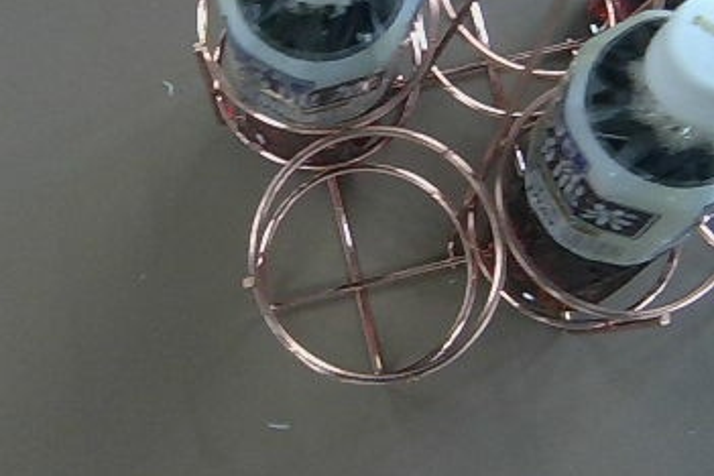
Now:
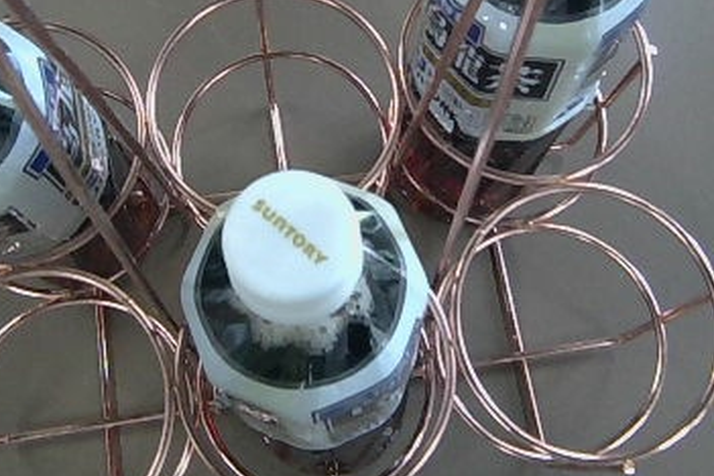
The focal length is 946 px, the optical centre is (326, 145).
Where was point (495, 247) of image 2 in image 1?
out of view
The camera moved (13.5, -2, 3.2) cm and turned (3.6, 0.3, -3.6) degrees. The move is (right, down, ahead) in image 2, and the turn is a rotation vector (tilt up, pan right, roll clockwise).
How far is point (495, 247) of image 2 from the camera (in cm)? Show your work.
Match in image 1: out of view, so can't triangulate
Estimated depth ≈ 42.5 cm
